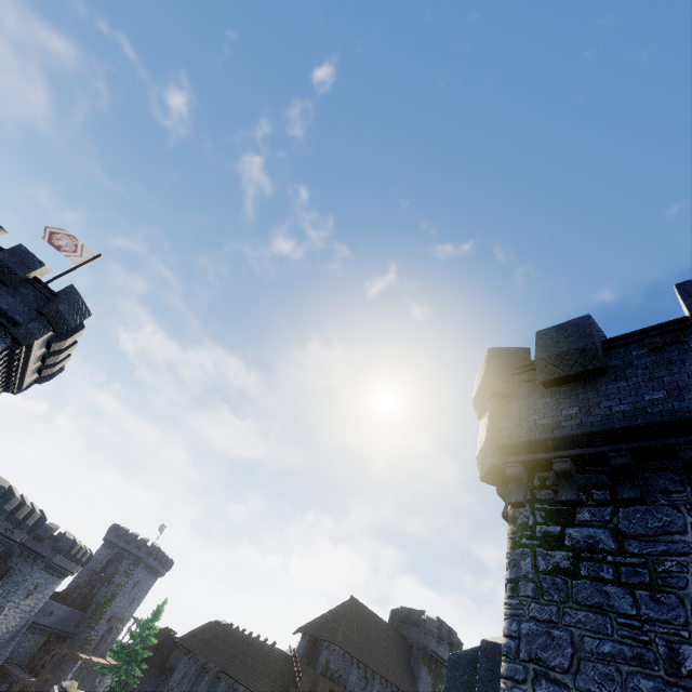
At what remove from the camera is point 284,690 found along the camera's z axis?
96.1 feet

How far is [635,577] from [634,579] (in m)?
0.02

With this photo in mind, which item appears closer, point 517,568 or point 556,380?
point 517,568

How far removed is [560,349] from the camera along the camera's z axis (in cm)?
855

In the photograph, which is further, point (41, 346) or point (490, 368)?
point (41, 346)

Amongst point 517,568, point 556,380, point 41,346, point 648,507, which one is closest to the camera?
point 648,507

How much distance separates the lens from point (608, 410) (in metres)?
7.16

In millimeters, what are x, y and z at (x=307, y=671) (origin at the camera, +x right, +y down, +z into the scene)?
(-3571, 30327, 32188)

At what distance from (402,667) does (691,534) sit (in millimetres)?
51910

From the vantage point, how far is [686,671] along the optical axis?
14.5ft

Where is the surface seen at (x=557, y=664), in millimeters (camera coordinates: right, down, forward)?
(3203, 4824, 5242)

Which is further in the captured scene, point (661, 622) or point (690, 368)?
point (690, 368)

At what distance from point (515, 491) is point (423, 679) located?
5220cm

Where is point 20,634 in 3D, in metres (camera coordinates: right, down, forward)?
(-42.46, 37.53, 45.06)

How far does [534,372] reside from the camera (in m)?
9.30

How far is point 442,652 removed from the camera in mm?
45594

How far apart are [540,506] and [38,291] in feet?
72.3

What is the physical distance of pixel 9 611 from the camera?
41.2m

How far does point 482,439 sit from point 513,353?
312cm

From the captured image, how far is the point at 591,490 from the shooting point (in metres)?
6.70

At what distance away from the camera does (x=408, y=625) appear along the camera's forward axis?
157ft

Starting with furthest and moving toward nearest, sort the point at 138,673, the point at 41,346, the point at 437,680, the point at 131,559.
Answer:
the point at 131,559 > the point at 437,680 > the point at 138,673 > the point at 41,346

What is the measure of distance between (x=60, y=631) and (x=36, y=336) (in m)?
67.4
